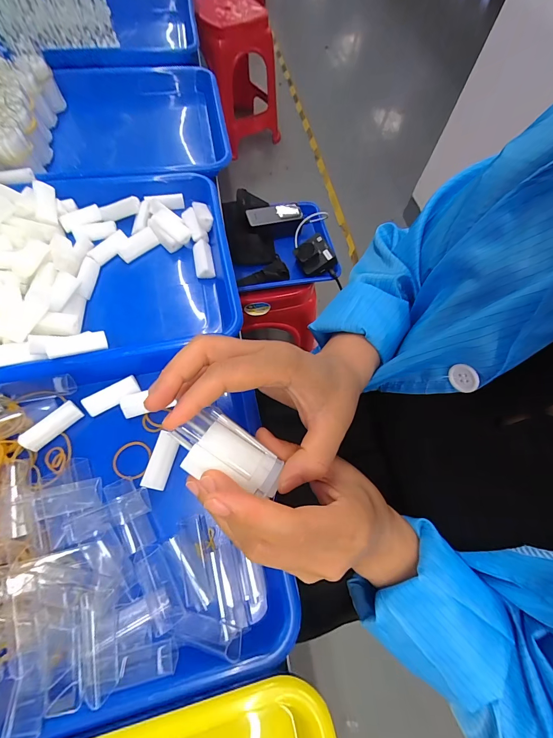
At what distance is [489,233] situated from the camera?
0.204 m

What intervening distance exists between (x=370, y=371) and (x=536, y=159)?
16.4cm

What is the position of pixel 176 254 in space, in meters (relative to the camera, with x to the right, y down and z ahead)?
(-0.115, -0.132, 0.366)

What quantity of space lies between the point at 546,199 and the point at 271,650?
1.037 ft

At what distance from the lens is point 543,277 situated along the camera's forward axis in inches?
7.27

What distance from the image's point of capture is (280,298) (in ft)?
2.344

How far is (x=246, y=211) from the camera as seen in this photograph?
0.740 metres

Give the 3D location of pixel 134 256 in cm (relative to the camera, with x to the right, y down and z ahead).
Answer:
(-16.2, -12.8, 36.1)

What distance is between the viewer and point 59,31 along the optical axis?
527 mm

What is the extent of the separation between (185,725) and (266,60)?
225.1cm

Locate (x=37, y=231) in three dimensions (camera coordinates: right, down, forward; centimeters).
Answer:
(-25.5, -14.7, 33.8)

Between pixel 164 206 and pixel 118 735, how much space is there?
1.467 ft

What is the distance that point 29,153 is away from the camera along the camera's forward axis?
0.379 m

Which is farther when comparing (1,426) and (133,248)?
(133,248)

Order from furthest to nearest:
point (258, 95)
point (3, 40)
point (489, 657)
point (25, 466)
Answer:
point (258, 95) → point (3, 40) → point (25, 466) → point (489, 657)

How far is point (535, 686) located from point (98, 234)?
21.51 inches

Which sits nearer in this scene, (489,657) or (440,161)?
(489,657)

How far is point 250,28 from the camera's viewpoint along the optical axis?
4.566 ft

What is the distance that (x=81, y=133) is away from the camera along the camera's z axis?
51.4 centimetres

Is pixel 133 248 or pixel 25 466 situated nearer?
pixel 25 466

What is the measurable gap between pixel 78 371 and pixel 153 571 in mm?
177

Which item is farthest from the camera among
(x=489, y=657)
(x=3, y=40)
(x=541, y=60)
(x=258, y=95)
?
(x=258, y=95)

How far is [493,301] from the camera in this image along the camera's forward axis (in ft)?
0.670
